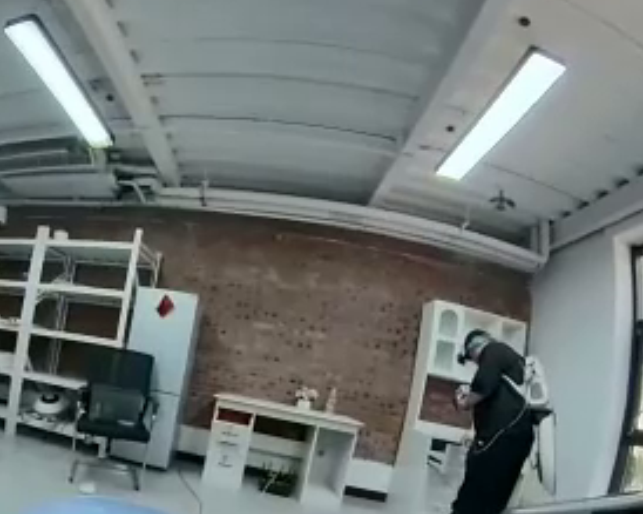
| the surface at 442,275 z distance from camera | 3.739 meters |
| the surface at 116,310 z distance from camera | 2.977 meters |
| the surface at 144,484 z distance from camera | 1.833 meters |
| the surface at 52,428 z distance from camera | 2.031 meters |
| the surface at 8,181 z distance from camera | 2.851 meters |
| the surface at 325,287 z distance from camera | 3.472 meters |
